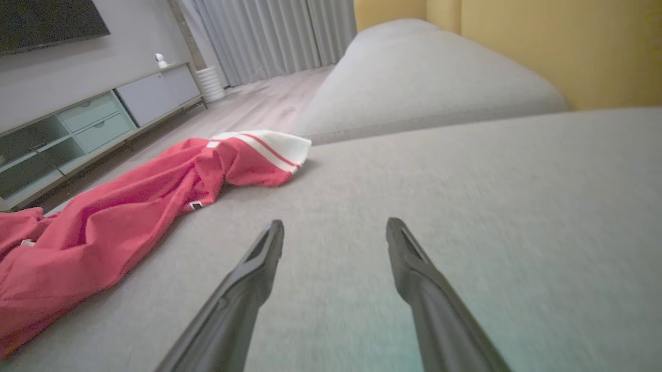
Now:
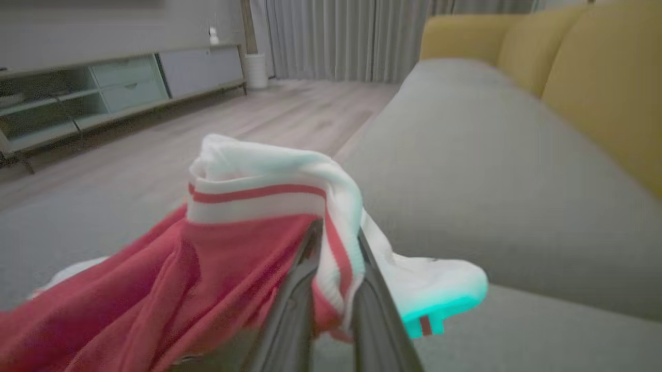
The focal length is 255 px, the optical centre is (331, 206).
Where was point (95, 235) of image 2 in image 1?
hidden
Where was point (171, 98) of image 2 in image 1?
[139, 127]
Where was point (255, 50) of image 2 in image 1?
[204, 64]
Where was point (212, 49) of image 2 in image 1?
[164, 73]
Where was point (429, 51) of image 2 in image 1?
[364, 22]
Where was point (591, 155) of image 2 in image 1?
[484, 56]
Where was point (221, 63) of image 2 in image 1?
[176, 84]
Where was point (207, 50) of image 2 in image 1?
[158, 74]
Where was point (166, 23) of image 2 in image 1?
[114, 59]
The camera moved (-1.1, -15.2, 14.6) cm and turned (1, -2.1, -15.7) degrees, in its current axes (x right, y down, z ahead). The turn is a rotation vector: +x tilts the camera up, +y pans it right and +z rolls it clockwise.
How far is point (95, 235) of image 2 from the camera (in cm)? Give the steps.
Same point in image 1: hidden, so can't triangulate
Depth ≈ 88.2 cm
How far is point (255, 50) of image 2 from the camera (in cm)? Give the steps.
Same point in image 1: (204, 64)
Lens distortion: small
With the camera's turn undone = (204, 64) rotated by (-1, 2.1, 15.7) degrees = (258, 45)
Disparity in y = 45 - 50 = -5 px, too small to triangulate
Depth ≈ 290.1 cm
